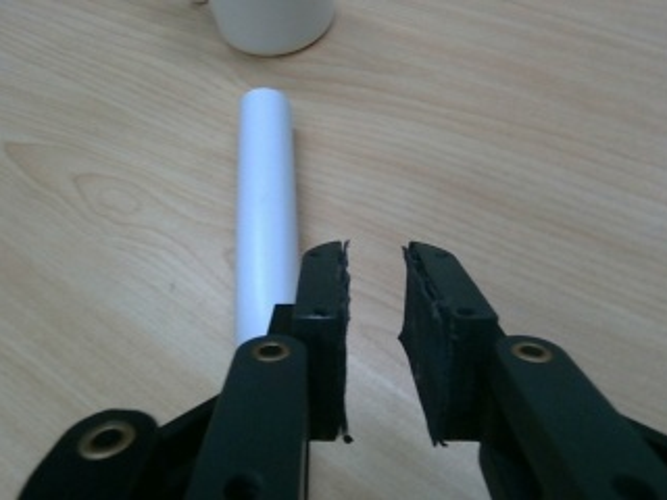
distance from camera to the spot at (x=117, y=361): 17.5 cm
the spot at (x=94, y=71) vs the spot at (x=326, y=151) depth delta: 5.2 cm
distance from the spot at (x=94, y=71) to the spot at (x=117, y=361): 19.0 cm
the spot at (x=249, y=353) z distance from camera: 7.0 cm
